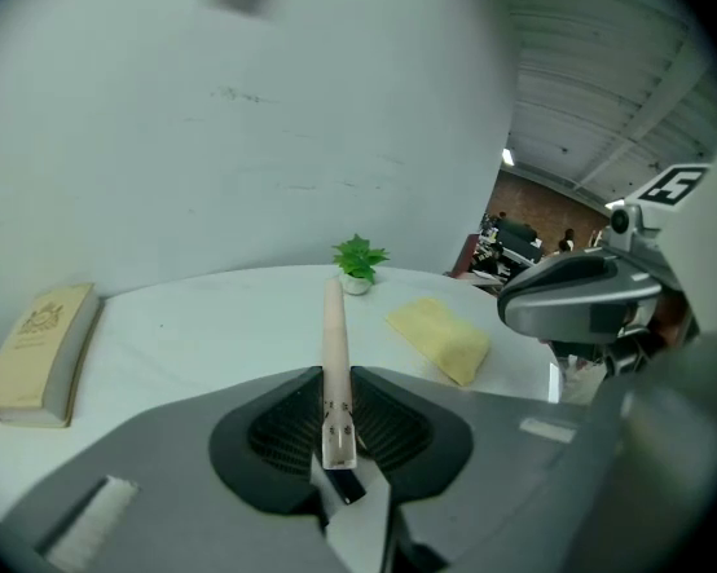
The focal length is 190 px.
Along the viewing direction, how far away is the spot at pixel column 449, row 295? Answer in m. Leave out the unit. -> 0.469
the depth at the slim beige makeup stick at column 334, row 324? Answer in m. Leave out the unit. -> 0.147
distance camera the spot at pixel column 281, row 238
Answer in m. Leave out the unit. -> 0.392
